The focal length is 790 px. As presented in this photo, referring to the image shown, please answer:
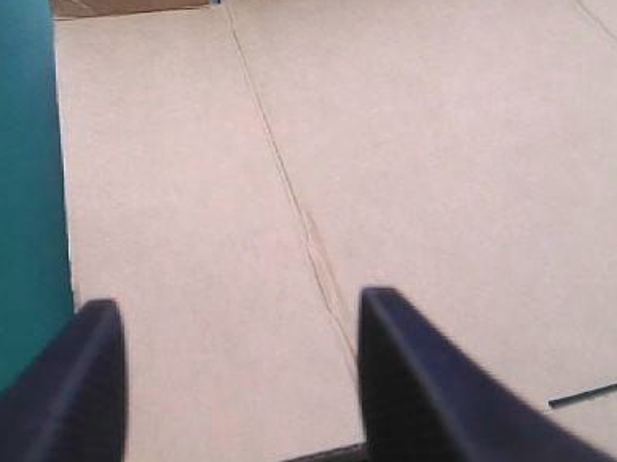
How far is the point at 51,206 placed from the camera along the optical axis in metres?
0.36

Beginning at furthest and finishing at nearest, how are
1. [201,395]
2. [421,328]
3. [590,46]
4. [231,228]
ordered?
[590,46], [231,228], [201,395], [421,328]

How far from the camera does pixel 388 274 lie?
32.1cm

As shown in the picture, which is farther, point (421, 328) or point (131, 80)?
point (131, 80)

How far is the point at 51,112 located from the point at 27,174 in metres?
0.04

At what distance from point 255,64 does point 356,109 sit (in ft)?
0.21

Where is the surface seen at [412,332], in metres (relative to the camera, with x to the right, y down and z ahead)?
(0.013, 0.013, 0.105)

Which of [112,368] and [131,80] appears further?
[131,80]

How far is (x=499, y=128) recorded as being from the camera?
0.37 m

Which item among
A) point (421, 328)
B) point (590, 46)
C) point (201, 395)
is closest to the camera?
point (421, 328)

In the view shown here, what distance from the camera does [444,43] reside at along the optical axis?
1.346 feet

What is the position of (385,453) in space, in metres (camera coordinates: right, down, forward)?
(0.010, 0.029, 0.109)

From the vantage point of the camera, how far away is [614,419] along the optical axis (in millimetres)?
281

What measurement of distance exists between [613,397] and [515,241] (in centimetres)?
6.9

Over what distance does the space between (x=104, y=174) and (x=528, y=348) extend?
0.20 m

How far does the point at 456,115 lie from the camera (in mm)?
375

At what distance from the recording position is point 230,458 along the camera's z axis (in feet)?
0.91

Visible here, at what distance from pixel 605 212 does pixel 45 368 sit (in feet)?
0.93

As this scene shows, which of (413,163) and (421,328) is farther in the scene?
(413,163)

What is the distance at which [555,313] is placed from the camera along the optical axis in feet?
1.01

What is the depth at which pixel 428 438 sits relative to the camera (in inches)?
3.50

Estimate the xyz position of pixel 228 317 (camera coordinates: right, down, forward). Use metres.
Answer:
(-0.031, 0.034, 0.313)

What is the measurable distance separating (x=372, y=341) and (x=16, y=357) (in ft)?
0.77
